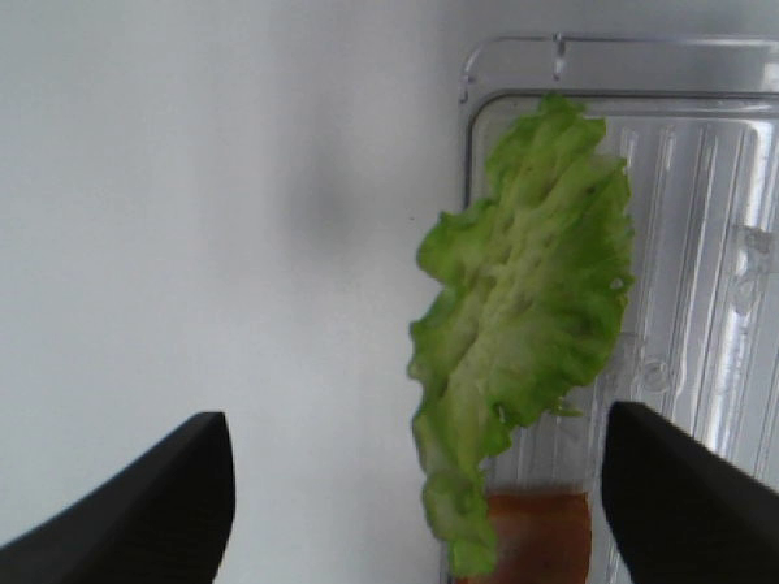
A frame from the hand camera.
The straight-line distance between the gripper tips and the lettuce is 7.4 centimeters.
